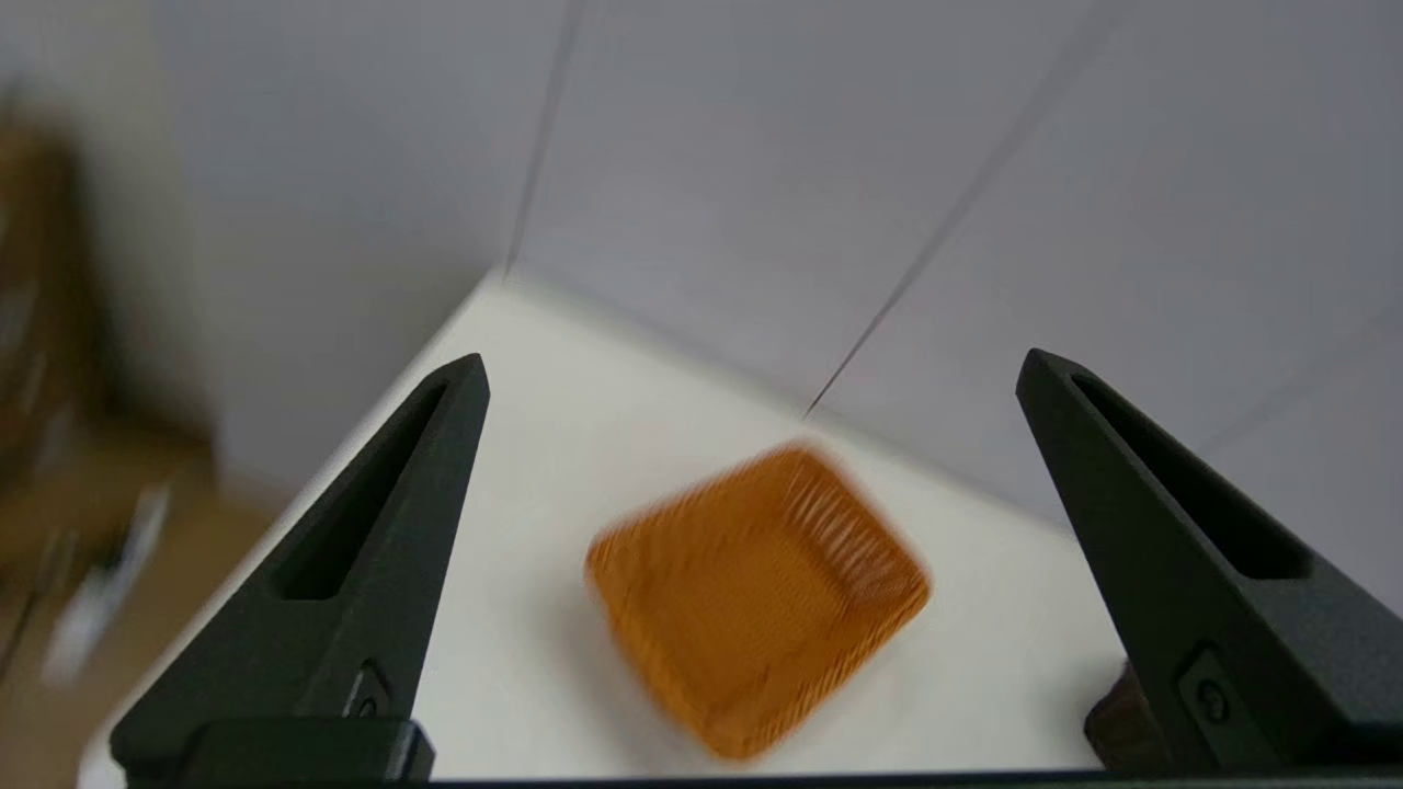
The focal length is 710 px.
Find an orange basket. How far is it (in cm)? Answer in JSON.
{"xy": [756, 597], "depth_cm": 67.7}
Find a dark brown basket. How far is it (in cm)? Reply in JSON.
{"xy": [1117, 729], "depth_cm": 69.5}
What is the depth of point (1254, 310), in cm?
66.8
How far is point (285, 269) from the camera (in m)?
0.88
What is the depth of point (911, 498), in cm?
85.3
